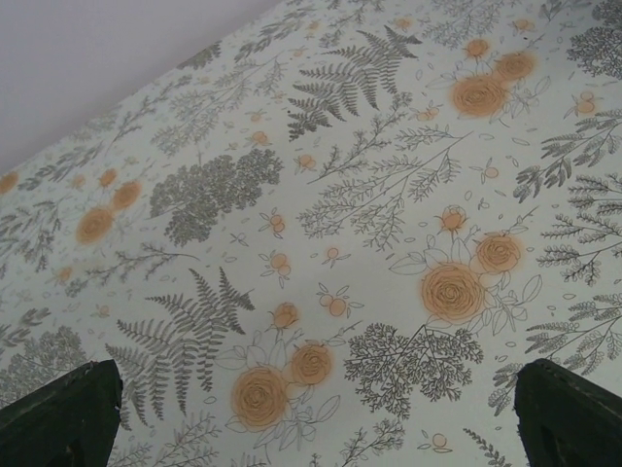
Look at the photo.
the surface at (38,266) z distance from camera	39 cm
the surface at (362,26) distance to camera	43 cm
camera range to the surface at (491,89)	35 cm
the surface at (227,280) z-depth	33 cm
range to the surface at (39,139)	48 cm
the surface at (79,324) camera range	35 cm
the surface at (480,262) distance to camera	28 cm
Distance (the surface at (39,139), the surface at (79,324))	26 cm
